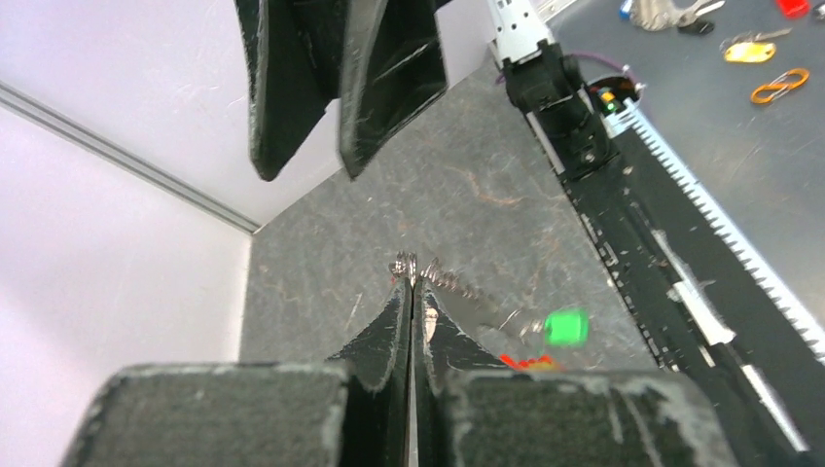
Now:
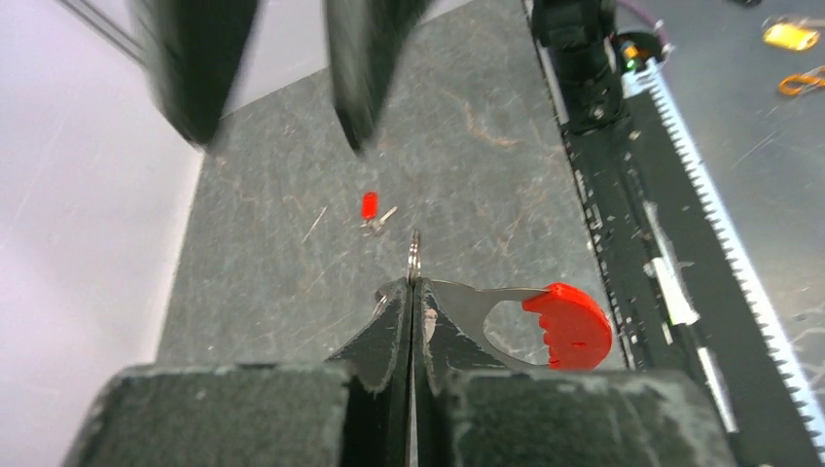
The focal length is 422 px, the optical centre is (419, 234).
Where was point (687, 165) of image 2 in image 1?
[684, 188]
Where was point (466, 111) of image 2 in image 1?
[471, 180]
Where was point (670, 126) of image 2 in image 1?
[660, 155]
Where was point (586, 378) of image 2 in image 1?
on the gripper
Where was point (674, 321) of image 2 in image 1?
[711, 342]
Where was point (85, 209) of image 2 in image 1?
[153, 336]
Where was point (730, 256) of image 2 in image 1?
[749, 266]
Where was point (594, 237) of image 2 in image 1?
[613, 274]
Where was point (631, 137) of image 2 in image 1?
[626, 172]
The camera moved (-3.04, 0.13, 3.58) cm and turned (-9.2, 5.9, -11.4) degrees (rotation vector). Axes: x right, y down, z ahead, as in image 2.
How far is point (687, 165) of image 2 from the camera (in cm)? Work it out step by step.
Match in image 1: (684, 188)
Lens distortion: small
Corrected for the turn = (684, 188) rotated by (9.2, -5.9, 11.4) degrees = (642, 171)
Shift in x = 642 - 687 = -45 px
Pixels from centre = 642 - 419 = 223 px
Depth = (focal length * move right - pixels from centre * move ahead) / shift = (422 * (-3.04) - 223 * 3.58) / (-45) = (-1282.88 - 798.34) / (-45) = -2081.22 / (-45) = 46.2 cm
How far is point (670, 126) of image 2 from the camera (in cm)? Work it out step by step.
Match in image 1: (660, 155)
Lens distortion: small
Corrected for the turn = (660, 155) rotated by (9.2, -5.9, 11.4) degrees = (629, 134)
Shift in x = 629 - 670 = -41 px
Pixels from centre = 629 - 419 = 210 px
Depth = (focal length * move right - pixels from centre * move ahead) / shift = (422 * (-3.04) - 210 * 3.58) / (-41) = (-1282.88 - 751.8) / (-41) = -2034.68 / (-41) = 49.6 cm
